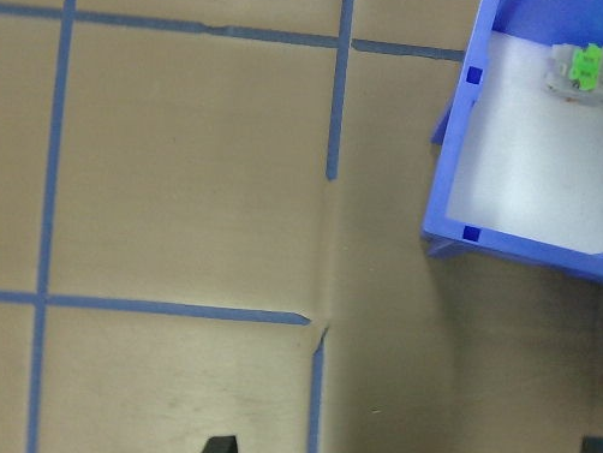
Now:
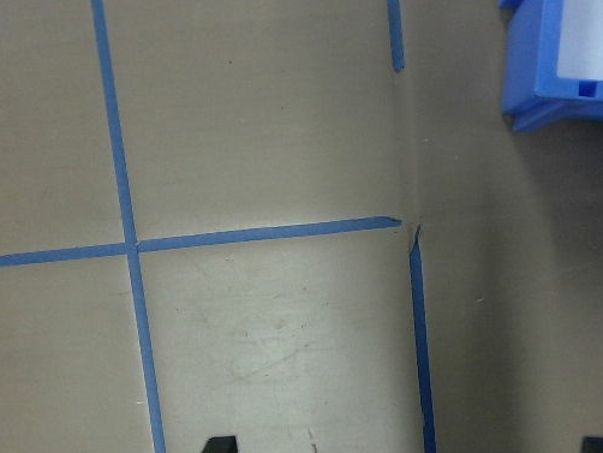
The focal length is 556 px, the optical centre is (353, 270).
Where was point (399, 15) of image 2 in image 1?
[340, 130]
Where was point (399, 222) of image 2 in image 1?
[308, 321]
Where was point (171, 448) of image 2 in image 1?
out of view
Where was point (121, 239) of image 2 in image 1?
[32, 289]
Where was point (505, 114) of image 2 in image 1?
[422, 239]
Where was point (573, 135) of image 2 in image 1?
[485, 268]
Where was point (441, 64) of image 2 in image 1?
[371, 181]
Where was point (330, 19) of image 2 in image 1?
[276, 123]
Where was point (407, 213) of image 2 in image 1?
[317, 314]
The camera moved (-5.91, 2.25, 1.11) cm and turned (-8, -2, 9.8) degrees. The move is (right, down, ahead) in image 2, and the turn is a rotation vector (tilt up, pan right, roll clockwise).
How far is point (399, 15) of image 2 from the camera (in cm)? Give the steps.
In image 1: (340, 130)
Lens distortion: small
With the camera's turn undone = (340, 130) rotated by (8, 2, -9.8) degrees = (328, 47)
Parallax in x = 328 - 399 = -71 px
Pixels from centre = 328 - 353 = -25 px
Depth = (focal length * move right - pixels from centre * move ahead) / parallax = (556 * (-5.91) - (-25) * 1.11) / (-71) = (-3285.96 - (-27.75)) / (-71) = -3258.21 / (-71) = 45.9 cm
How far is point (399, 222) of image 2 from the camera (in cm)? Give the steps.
In image 1: (308, 321)
Lens distortion: small
With the camera's turn undone = (308, 321) rotated by (8, 2, -9.8) degrees = (330, 249)
Parallax in x = 330 - 399 = -69 px
Pixels from centre = 330 - 353 = -23 px
Depth = (focal length * move right - pixels from centre * move ahead) / parallax = (556 * (-5.91) - (-23) * 1.11) / (-69) = (-3285.96 - (-25.53)) / (-69) = -3260.43 / (-69) = 47.3 cm
